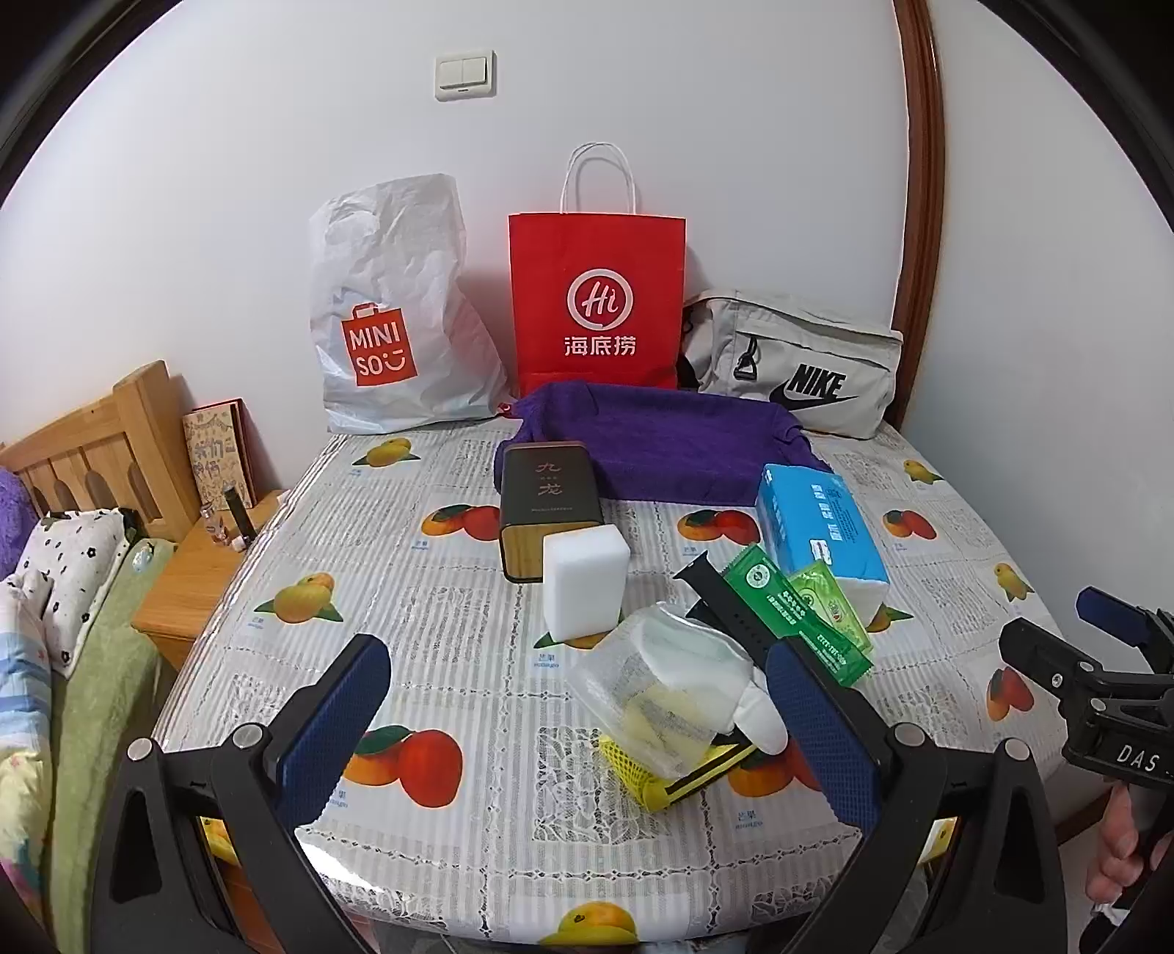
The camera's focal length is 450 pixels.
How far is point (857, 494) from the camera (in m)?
0.475
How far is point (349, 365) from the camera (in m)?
0.493
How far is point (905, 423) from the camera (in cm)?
74.1
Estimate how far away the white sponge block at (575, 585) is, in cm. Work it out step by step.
Real size ≈ 5.5 cm
Edge pixels: (543, 585), (625, 585)
Size in the image = 625 - 543 = 82 px
Depth = focal length × real size / size in the image = 450 × 5.5 / 82 = 30.2 cm
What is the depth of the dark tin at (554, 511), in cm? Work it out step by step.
Real size ≈ 7.8 cm
Edge pixels: (499, 513), (601, 511)
Size in the image = √((601 - 499)² + (513 - 511)²) = 102 px
Depth = focal length × real size / size in the image = 450 × 7.8 / 102 = 34.4 cm
